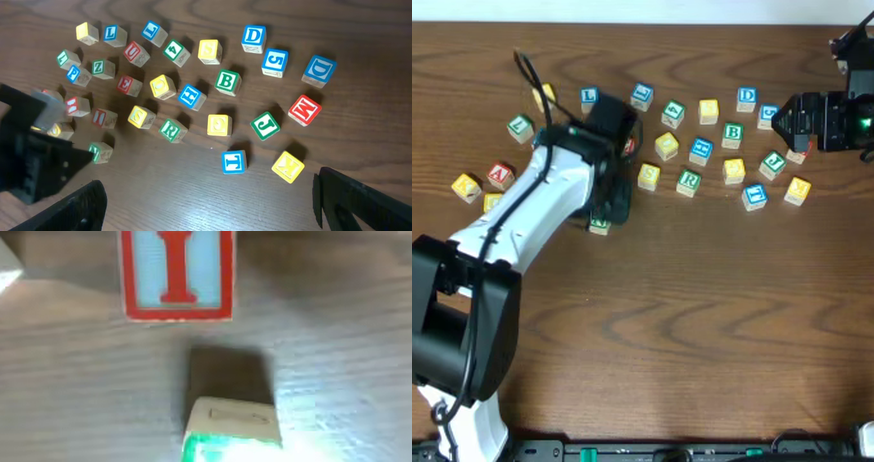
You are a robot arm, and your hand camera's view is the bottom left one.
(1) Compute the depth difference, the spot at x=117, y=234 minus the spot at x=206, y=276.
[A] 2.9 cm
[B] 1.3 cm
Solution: A
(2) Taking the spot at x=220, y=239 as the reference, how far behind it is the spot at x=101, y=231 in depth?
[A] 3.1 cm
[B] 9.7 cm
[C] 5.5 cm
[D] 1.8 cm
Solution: A
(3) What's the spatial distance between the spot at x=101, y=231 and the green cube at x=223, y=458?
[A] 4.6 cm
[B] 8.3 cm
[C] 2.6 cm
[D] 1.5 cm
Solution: B
